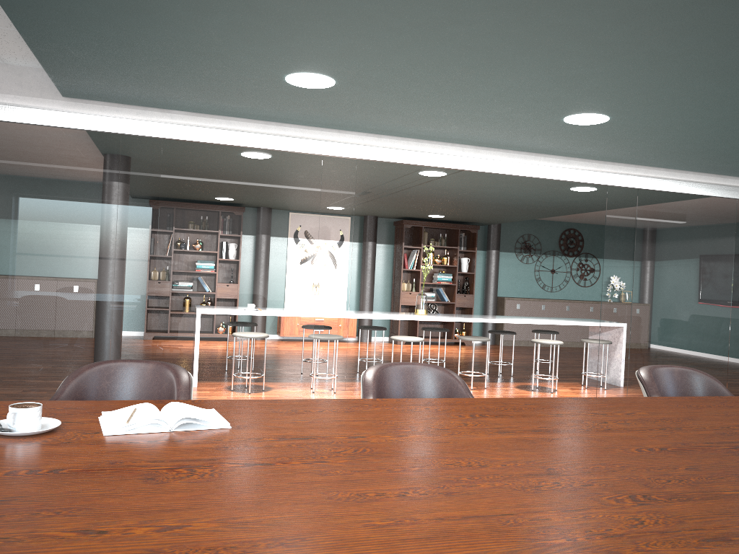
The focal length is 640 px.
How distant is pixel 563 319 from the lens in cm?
724

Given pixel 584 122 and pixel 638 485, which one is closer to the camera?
pixel 638 485

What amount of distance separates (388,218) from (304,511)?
9.63 meters

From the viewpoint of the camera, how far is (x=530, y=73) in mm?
2875

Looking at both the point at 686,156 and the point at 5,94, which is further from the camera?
the point at 686,156

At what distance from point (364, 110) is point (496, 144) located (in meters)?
1.17

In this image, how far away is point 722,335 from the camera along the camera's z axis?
531 cm

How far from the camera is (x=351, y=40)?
2580 millimetres

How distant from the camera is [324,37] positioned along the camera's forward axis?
2572mm

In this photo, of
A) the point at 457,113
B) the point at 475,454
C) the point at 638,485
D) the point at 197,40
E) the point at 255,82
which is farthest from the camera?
the point at 457,113

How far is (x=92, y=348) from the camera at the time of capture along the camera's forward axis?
391cm

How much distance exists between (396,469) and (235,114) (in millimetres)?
3128

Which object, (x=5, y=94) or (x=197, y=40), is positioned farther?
(x=5, y=94)

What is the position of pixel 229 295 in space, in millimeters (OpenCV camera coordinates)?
(-905, 119, 4147)

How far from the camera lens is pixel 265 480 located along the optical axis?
1167 mm

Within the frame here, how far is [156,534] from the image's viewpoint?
0.91 m

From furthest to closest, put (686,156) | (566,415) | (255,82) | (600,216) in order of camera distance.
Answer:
(600,216), (686,156), (255,82), (566,415)

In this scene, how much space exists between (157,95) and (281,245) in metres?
1.20

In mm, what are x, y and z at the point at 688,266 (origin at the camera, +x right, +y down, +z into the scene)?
(2592, -85, 5194)

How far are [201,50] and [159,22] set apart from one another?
1.01 ft

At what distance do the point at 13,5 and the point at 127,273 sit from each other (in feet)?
6.10

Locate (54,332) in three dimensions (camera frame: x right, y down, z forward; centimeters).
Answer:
(-190, 33, 385)

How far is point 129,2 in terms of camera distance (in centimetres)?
232
